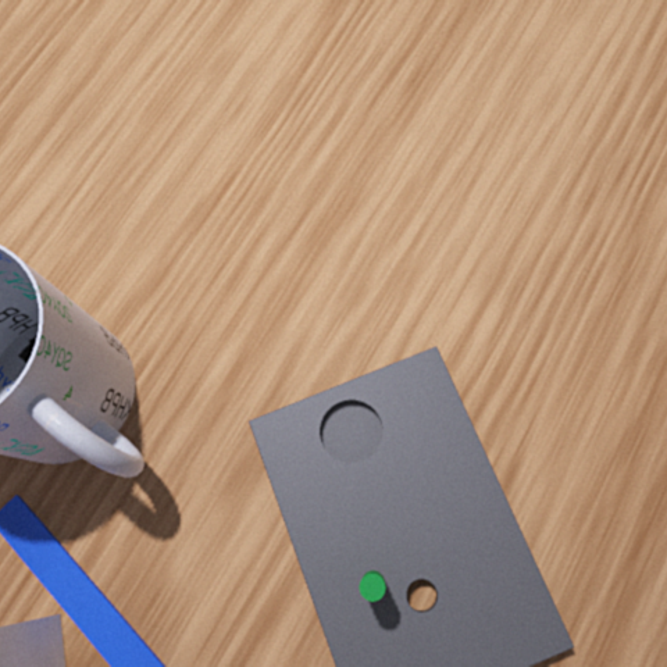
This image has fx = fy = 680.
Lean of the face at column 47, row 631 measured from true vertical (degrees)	0°
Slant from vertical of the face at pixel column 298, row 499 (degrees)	90°
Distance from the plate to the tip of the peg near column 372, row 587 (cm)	3.7 cm
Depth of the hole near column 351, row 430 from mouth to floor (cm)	0.7 cm
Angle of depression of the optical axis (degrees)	73°
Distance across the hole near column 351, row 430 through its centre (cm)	3.1 cm
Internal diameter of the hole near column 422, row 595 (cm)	1.4 cm
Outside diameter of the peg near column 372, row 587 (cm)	1.1 cm
